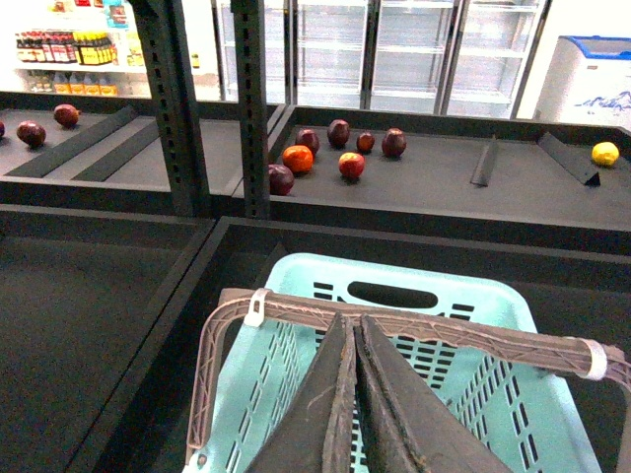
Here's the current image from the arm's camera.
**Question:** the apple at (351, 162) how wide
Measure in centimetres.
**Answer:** ~7.0 centimetres

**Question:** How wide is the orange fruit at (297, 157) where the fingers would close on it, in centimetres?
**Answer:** ~8.5 centimetres

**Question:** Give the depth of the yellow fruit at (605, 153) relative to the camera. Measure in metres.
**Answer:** ~1.243 metres

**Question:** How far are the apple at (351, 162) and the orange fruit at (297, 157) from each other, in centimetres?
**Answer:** ~15.5 centimetres

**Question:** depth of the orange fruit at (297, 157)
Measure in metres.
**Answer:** ~1.119 metres

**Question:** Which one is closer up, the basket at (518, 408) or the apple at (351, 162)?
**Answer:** the basket

